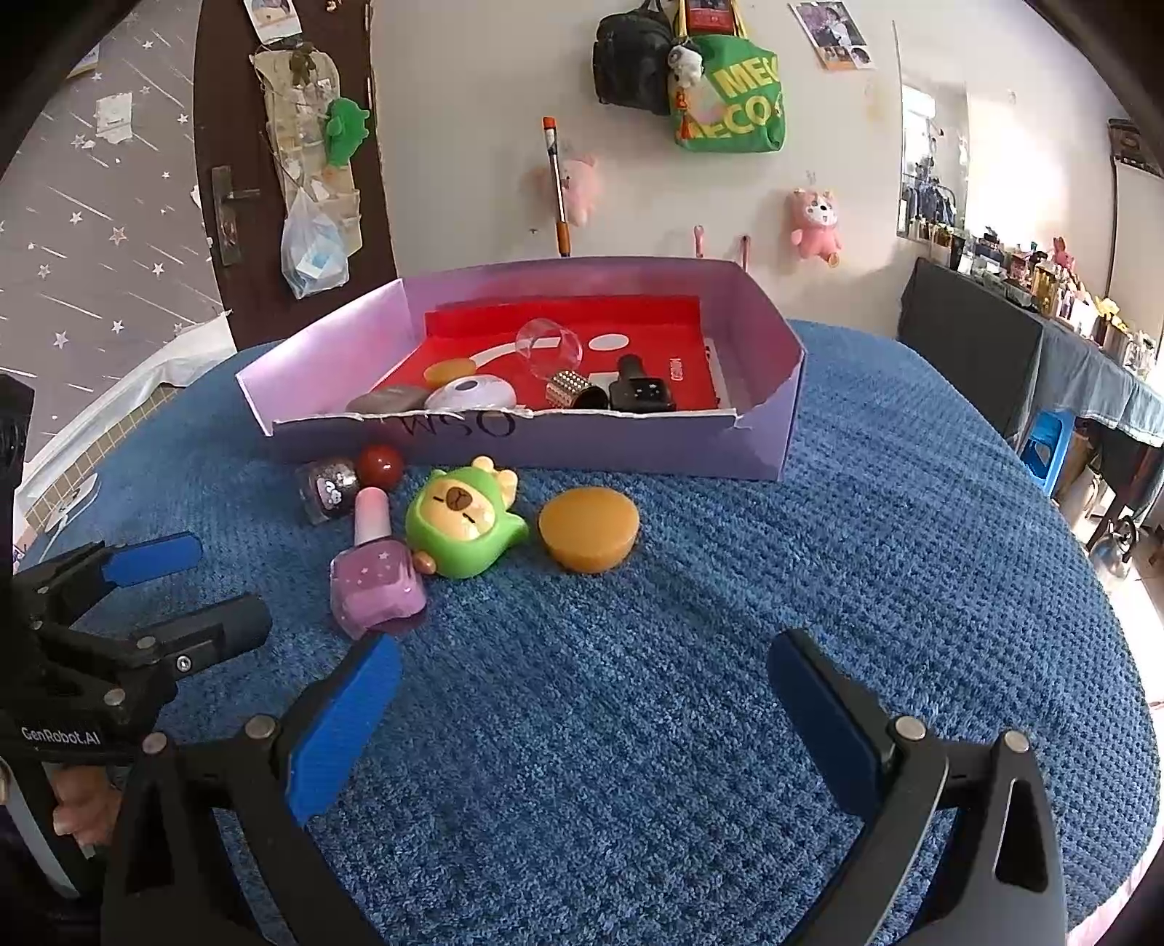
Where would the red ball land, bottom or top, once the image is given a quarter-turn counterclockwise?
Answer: bottom
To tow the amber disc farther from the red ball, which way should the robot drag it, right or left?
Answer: right
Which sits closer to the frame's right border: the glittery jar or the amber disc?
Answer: the amber disc
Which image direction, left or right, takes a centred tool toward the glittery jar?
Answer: left
